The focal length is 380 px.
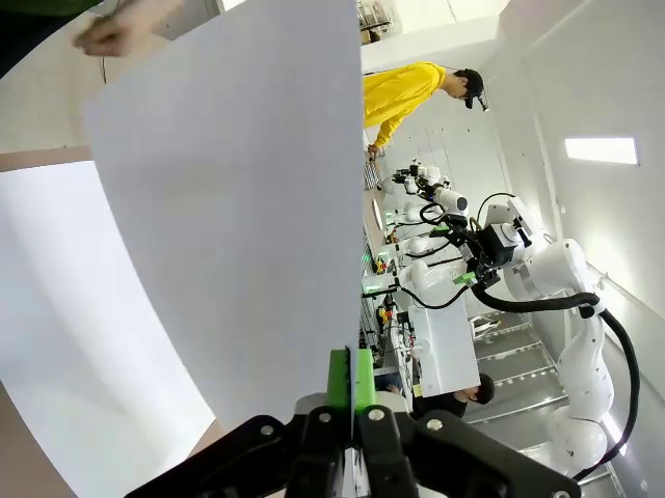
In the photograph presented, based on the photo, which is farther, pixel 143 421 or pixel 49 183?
pixel 143 421

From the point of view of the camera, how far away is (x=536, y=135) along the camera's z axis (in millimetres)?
3644

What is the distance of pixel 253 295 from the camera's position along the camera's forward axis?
17.2 cm

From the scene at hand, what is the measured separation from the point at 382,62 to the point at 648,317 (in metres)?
3.887

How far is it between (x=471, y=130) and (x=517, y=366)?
3.451 meters

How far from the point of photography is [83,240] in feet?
0.880

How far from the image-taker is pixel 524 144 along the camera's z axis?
4.145 metres

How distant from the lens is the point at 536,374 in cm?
448.2

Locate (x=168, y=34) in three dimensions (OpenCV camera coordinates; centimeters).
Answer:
(-104.0, -140.2, 195.6)

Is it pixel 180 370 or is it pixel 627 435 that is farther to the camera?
pixel 627 435

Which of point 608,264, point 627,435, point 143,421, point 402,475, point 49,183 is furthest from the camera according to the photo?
point 608,264

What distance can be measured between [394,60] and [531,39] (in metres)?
1.653

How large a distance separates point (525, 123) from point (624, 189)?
1894 millimetres

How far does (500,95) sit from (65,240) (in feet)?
17.151

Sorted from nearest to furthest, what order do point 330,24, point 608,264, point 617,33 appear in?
point 330,24
point 617,33
point 608,264

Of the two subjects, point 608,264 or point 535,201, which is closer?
point 608,264

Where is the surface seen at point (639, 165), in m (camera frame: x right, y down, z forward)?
(2.245, -0.649, 2.028)

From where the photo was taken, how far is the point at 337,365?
12.8 centimetres

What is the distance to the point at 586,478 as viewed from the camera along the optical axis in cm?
265.9

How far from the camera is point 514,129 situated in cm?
428.3

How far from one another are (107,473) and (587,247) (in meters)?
4.066

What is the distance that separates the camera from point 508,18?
3.235m

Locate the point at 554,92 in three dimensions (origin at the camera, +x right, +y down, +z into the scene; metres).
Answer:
(2.174, -1.579, 2.988)
